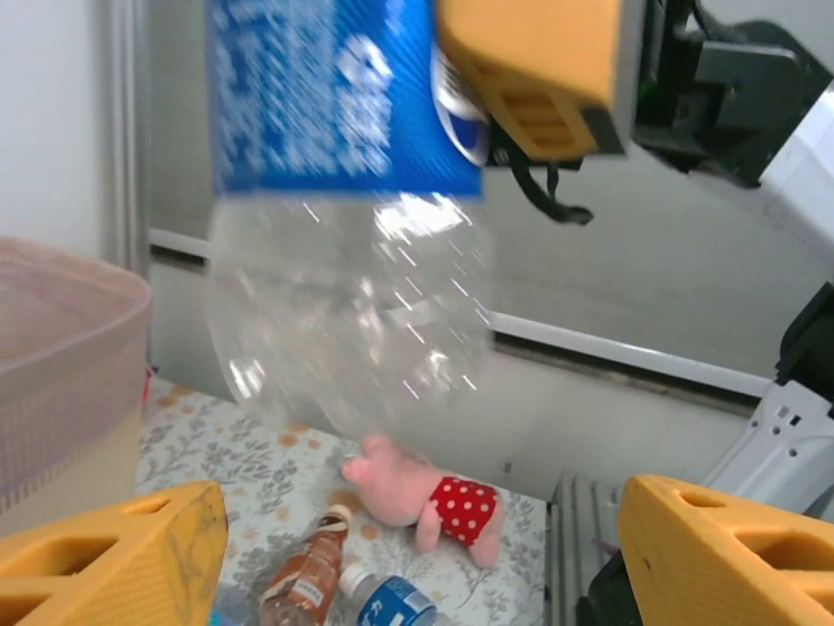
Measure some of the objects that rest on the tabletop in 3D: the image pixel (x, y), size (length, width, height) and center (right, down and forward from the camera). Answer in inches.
1. pink plush pig: [398, 488], [7.6, 2.5, 3.2], [0.2, 9.0, 23.7] in

